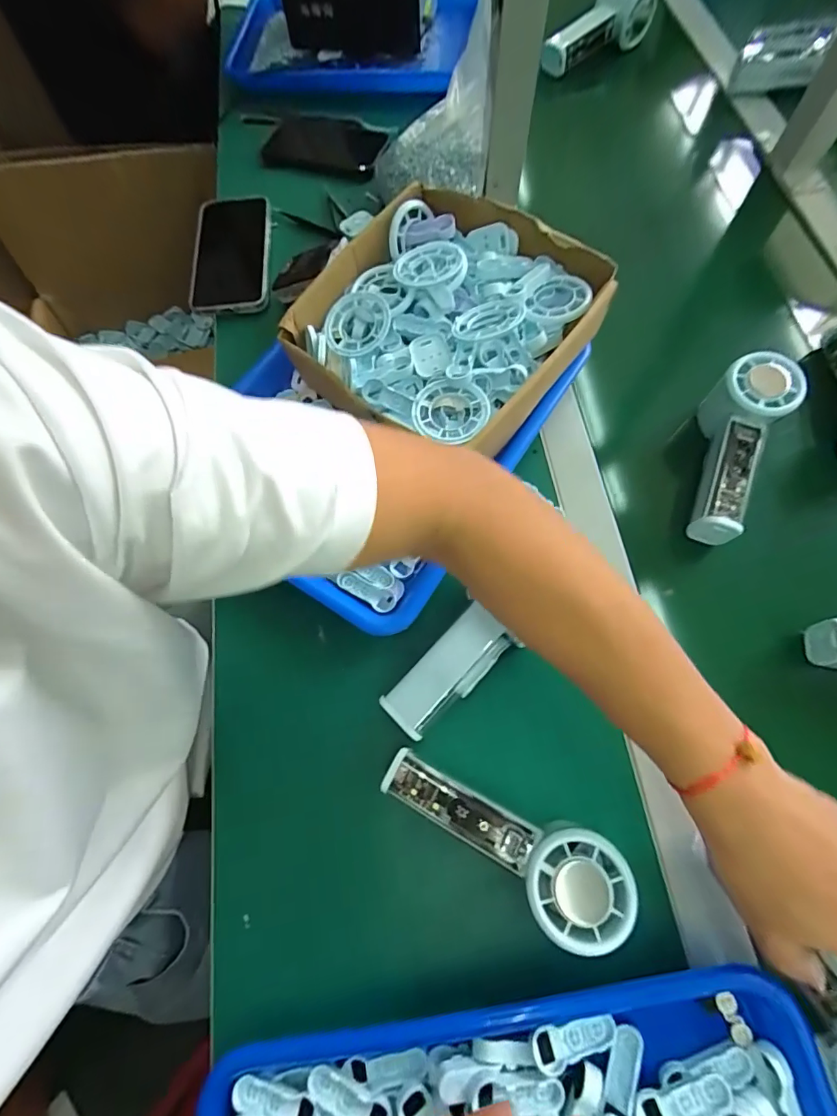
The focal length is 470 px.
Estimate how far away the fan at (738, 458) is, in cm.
38.6
